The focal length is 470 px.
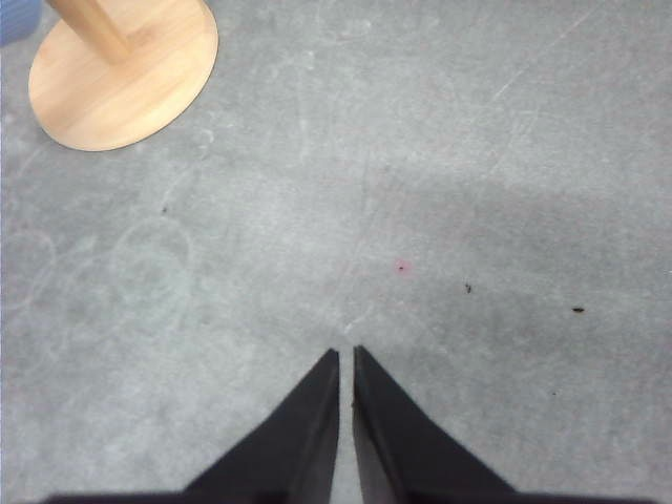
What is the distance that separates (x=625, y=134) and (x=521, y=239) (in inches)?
3.33

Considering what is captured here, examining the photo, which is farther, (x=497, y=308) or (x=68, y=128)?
(x=68, y=128)

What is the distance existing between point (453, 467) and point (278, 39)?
33.1 cm

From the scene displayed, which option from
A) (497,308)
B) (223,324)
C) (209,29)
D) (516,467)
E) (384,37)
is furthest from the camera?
(209,29)

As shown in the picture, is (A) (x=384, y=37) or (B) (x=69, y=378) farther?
(A) (x=384, y=37)

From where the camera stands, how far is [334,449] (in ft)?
0.35

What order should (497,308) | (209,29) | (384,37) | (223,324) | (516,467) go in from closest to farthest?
(516,467) < (497,308) < (223,324) < (384,37) < (209,29)

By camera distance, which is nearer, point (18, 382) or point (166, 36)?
point (18, 382)

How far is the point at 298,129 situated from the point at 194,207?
8.3cm

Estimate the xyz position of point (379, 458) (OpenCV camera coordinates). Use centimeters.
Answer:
(0.6, 3.5, 8.0)

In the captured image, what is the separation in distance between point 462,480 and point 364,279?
0.20m

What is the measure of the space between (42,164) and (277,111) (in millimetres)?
177

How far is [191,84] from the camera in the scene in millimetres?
333

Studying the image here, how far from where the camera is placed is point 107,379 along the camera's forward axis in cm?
27.3

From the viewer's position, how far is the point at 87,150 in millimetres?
338

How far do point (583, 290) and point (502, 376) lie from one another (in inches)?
2.35

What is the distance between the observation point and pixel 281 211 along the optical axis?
0.951 ft

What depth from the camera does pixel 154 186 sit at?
316mm

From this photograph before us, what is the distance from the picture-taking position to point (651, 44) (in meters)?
0.28

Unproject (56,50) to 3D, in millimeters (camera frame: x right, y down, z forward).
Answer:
(-220, -152, 362)

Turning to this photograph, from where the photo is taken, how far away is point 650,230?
0.24 m

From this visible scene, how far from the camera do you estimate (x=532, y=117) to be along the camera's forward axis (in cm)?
27.9

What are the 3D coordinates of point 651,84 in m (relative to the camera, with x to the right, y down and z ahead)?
(0.175, -0.095, 0.271)
